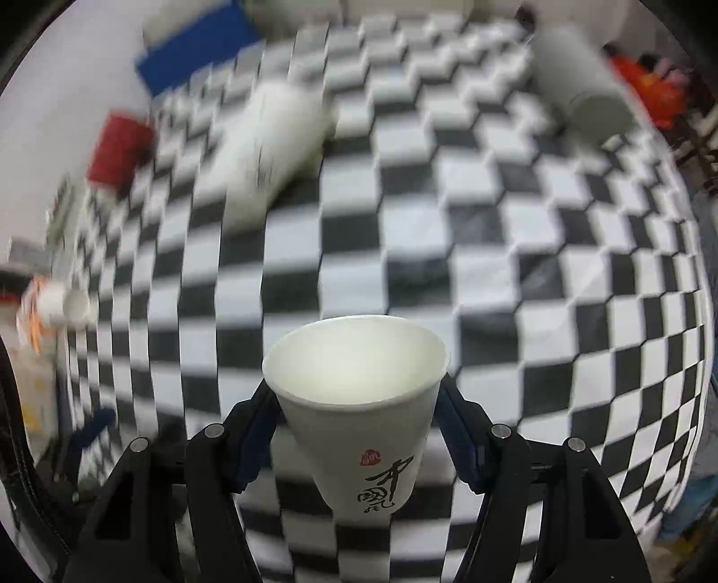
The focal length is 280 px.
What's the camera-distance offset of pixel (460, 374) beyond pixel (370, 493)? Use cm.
6.9 cm

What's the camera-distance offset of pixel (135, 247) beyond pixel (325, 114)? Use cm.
7.2 cm

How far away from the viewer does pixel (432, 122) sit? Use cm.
18.8 cm

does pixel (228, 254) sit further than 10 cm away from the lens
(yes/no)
yes

